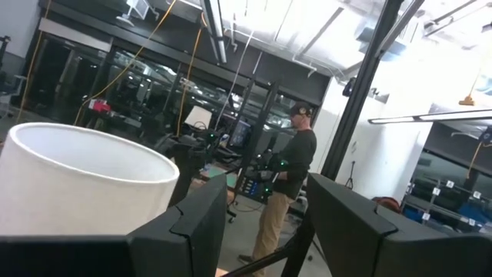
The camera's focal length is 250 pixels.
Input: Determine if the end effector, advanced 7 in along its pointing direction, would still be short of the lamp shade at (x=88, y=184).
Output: no
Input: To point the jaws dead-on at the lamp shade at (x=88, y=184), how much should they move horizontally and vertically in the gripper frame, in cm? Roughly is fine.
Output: left by 14 cm, then down by 4 cm
